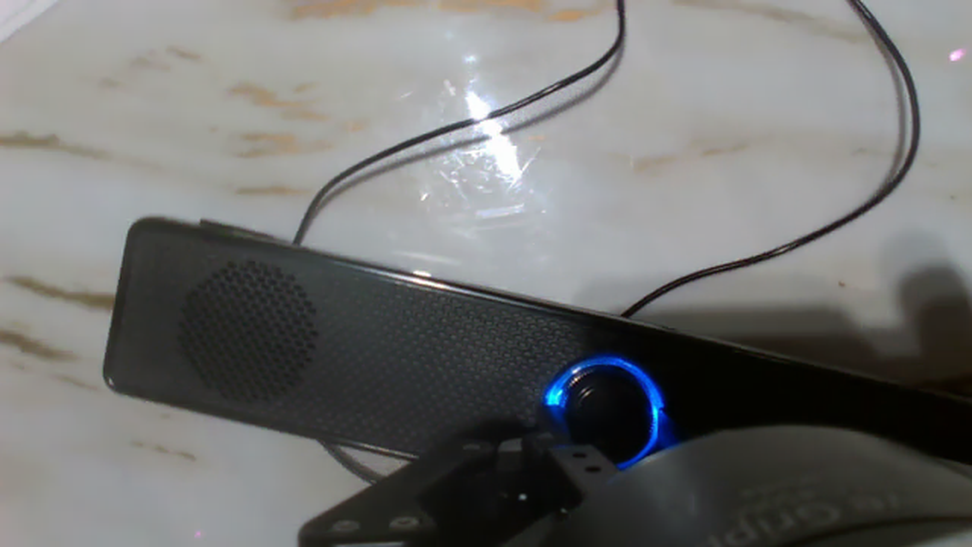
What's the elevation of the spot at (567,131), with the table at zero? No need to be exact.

~0 in

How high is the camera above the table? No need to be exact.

~11 in

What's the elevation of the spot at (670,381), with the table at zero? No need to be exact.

~2 in

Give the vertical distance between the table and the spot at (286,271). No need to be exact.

~2 in

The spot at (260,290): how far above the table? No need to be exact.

~2 in

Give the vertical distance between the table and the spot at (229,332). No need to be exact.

~2 in

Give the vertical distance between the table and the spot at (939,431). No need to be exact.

~2 in

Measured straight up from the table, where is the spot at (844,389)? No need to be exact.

~2 in

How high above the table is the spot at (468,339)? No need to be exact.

~2 in

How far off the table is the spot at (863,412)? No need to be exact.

~2 in

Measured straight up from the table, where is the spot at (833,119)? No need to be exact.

~0 in

